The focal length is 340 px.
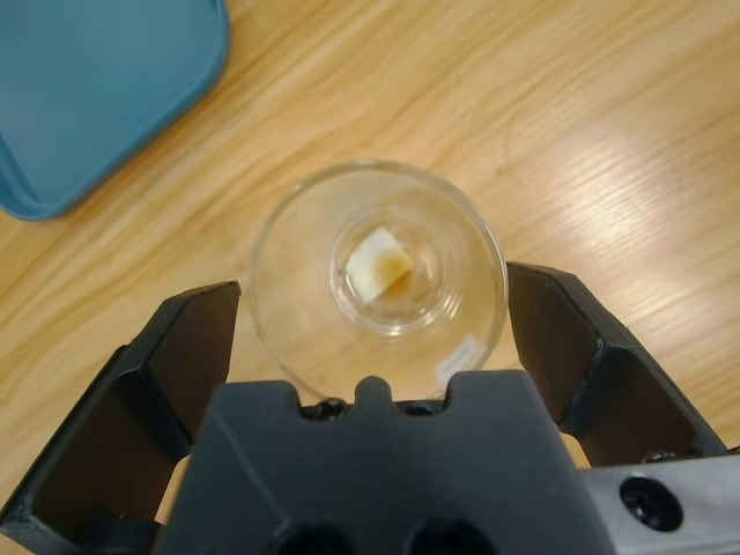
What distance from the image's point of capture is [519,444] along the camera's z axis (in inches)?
1.93

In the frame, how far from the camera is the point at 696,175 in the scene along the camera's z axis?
0.145 m

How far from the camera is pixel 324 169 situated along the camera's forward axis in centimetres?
16.6

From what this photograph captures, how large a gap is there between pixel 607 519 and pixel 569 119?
6.22 inches

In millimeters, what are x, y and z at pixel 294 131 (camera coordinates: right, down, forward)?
(-40, -81, 166)

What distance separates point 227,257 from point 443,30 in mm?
148

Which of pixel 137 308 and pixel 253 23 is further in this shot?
pixel 137 308

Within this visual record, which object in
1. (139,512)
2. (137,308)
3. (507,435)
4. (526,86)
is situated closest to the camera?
(507,435)

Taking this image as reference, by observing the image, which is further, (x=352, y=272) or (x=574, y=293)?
(x=352, y=272)

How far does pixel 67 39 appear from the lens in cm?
17.4

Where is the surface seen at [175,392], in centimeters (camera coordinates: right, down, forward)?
(-4.7, 2.1, 8.0)

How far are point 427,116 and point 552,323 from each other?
0.113 meters

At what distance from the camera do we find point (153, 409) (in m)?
0.076

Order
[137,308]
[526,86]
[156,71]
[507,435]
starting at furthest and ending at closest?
1. [137,308]
2. [156,71]
3. [526,86]
4. [507,435]

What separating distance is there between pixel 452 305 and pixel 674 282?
100 millimetres

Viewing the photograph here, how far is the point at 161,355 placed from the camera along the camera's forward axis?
0.252 feet

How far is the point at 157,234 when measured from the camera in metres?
0.187

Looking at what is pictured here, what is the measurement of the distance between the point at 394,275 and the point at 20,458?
300mm

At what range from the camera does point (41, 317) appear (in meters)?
0.209

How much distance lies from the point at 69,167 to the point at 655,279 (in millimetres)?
306

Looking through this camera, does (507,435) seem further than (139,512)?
No

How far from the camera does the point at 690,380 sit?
0.529 feet

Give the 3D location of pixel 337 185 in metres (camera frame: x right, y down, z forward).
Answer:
(-0.019, -0.055, 0.164)
